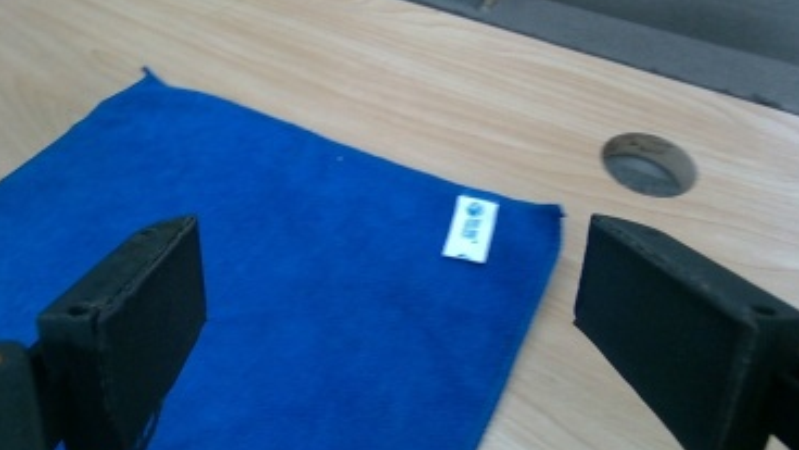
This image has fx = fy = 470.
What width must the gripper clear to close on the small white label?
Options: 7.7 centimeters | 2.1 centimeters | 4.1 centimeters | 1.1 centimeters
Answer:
2.1 centimeters
